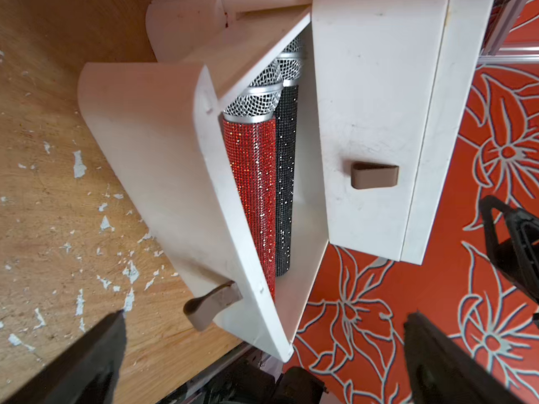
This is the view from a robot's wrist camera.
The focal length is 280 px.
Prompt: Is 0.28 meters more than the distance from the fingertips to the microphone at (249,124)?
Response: Yes.

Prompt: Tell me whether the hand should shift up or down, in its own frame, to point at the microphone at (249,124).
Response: Up.

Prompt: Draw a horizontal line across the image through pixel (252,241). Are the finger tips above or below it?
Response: Below.

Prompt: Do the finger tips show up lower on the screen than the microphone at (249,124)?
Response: Yes.

